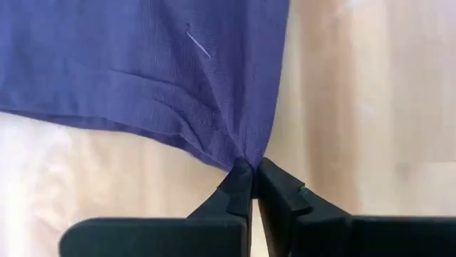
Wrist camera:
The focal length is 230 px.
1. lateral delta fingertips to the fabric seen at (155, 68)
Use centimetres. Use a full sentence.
The horizontal offset in the image from the tool tip to the fabric is 5.4 cm to the left.
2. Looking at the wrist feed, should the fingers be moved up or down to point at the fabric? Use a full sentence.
Pointing the TCP at the fabric means moving it in the image up.
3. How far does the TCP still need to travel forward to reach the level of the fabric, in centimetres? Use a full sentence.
The fabric lies ahead of the gripper tips, along the gripper axis, by 4.2 cm.
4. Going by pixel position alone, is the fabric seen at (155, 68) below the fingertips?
No.
